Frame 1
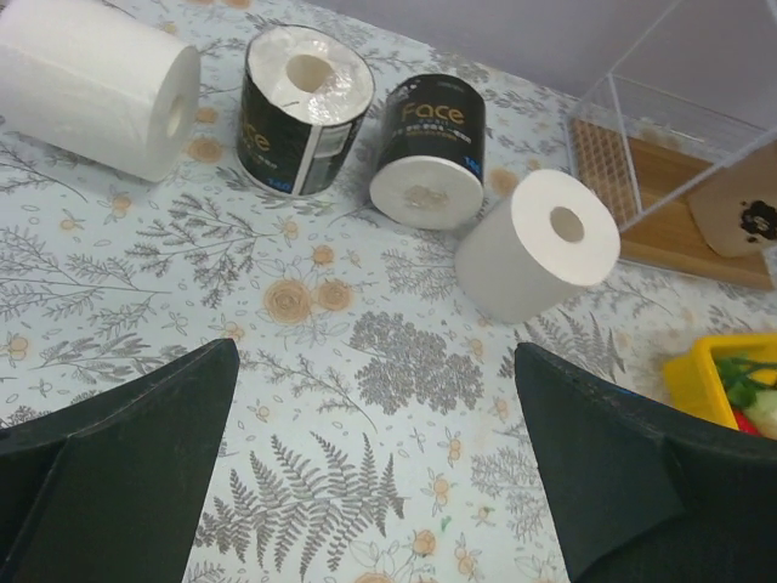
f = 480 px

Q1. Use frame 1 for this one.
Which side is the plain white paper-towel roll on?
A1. Right

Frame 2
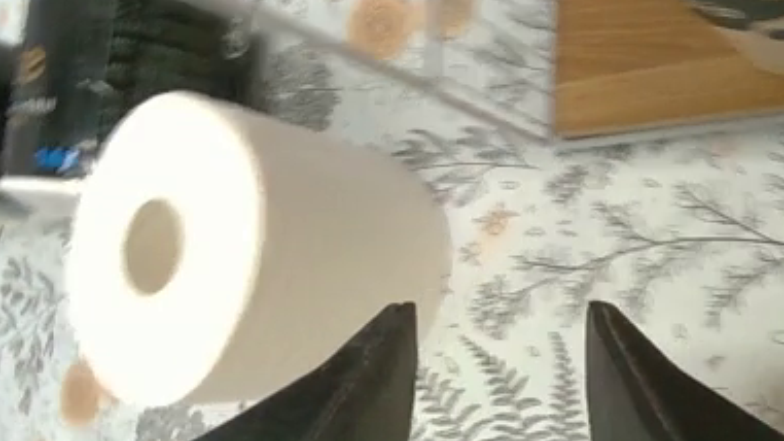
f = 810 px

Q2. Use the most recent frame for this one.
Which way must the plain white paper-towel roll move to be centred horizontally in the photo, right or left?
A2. Right

